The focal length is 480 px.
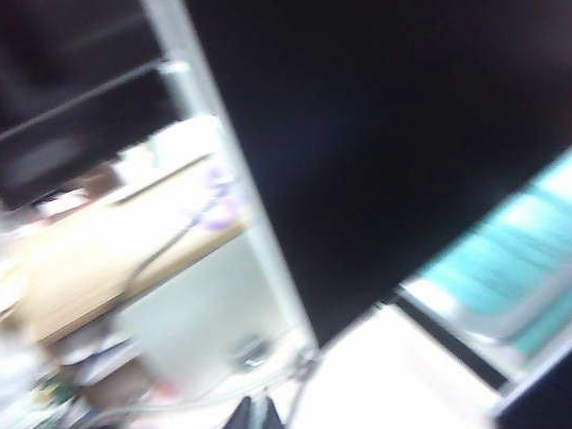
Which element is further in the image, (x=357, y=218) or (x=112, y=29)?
(x=112, y=29)

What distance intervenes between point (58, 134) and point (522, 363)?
1.537 feet

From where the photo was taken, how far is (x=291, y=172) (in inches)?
9.48

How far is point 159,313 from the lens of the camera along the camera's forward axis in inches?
17.77

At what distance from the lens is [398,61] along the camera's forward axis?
9.77 inches

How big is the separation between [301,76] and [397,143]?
82 millimetres

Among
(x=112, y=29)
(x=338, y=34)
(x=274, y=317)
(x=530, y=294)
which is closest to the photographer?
(x=338, y=34)

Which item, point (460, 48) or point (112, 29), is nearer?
point (460, 48)

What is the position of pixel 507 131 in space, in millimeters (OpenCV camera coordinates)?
(153, -57, 331)

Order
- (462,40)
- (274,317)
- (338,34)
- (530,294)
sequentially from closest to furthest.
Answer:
(338,34) < (462,40) < (530,294) < (274,317)

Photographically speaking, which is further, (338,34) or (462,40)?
(462,40)

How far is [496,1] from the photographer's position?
26.9 centimetres

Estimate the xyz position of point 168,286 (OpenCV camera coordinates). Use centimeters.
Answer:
(-10.6, 6.6, 44.3)

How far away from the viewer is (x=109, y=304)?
18.89 inches

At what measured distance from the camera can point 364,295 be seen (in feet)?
1.058

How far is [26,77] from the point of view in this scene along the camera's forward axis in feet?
1.476

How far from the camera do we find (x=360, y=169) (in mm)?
268

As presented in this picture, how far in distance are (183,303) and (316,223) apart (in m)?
0.239

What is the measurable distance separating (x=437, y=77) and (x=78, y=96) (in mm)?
356

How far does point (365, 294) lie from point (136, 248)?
0.294 meters

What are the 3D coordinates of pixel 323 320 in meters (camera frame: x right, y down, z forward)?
(0.024, 0.069, 0.309)

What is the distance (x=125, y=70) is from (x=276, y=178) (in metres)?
0.323

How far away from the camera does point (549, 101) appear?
342 mm
